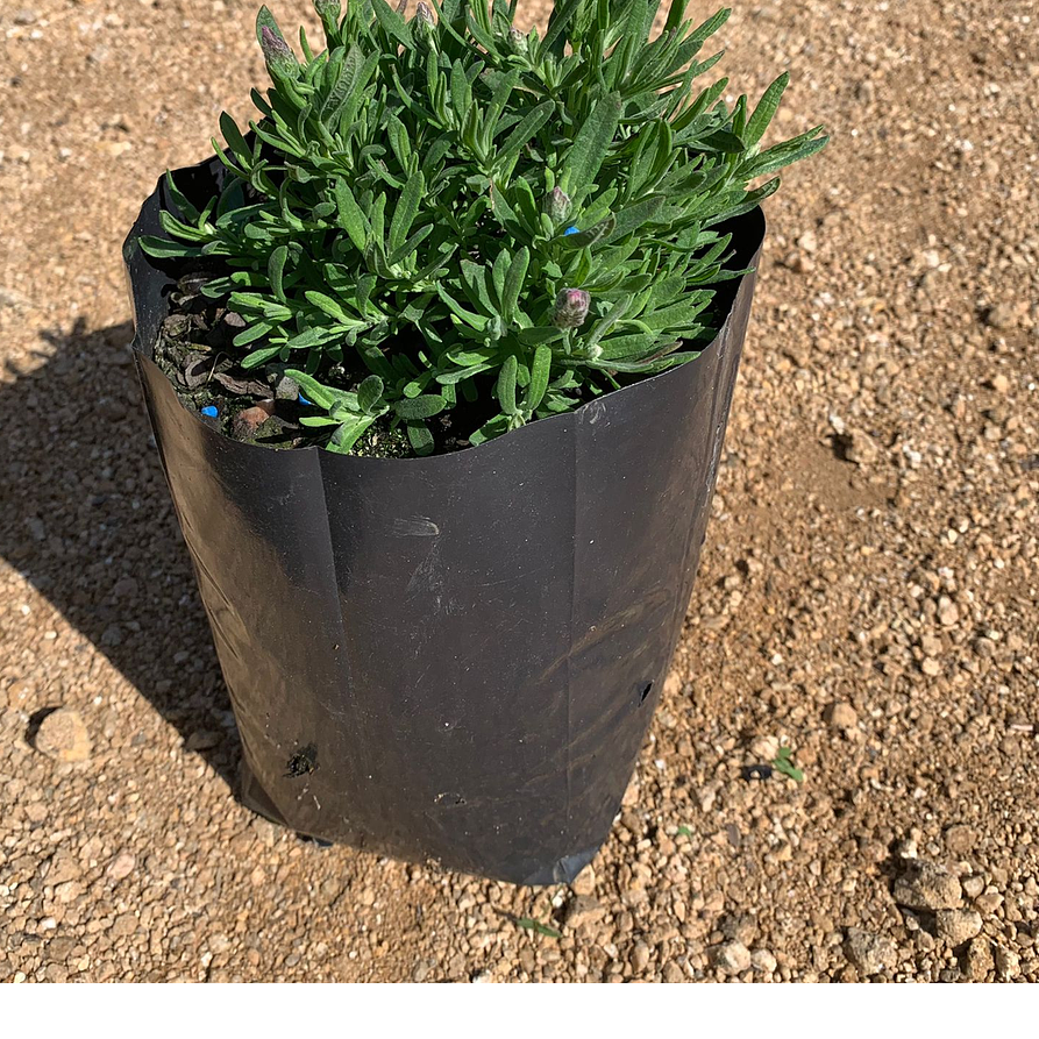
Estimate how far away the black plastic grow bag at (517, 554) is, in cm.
34.1
